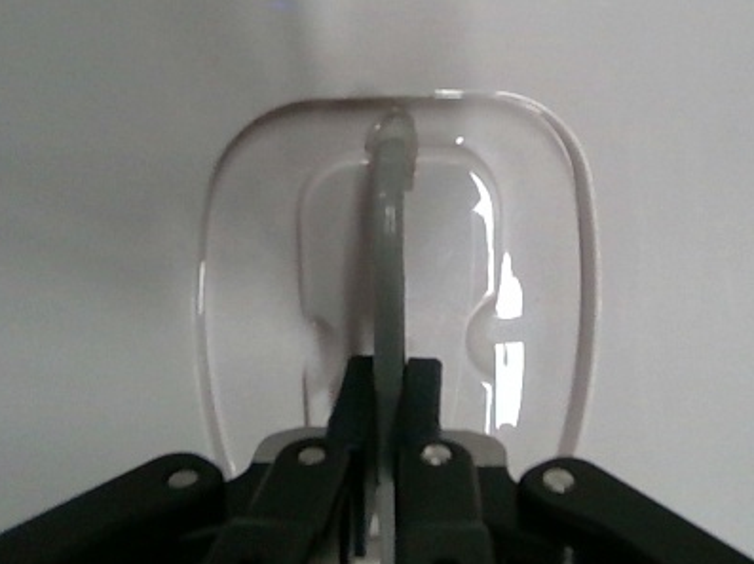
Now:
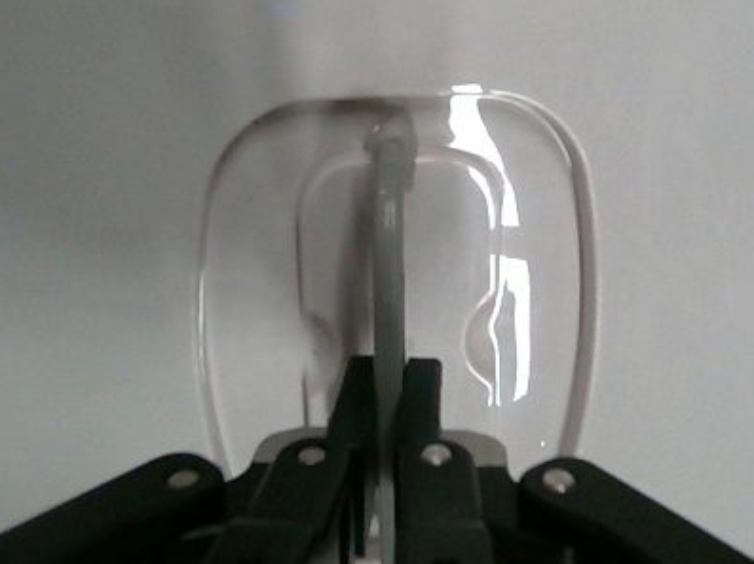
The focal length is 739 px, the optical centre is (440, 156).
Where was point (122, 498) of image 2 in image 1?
on the gripper
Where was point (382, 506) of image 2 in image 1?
on the gripper
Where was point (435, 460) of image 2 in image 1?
on the gripper
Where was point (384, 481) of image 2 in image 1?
on the gripper
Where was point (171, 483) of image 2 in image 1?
on the gripper
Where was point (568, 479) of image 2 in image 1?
on the gripper
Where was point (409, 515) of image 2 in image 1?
on the gripper
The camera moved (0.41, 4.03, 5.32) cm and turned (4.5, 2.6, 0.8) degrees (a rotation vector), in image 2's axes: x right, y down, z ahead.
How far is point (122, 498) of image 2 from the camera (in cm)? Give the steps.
In image 1: it moves with the camera, so can't triangulate
Depth by eye ≈ 10.6 cm
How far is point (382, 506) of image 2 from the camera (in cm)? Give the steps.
In image 1: it moves with the camera, so can't triangulate
Depth by eye ≈ 13.4 cm
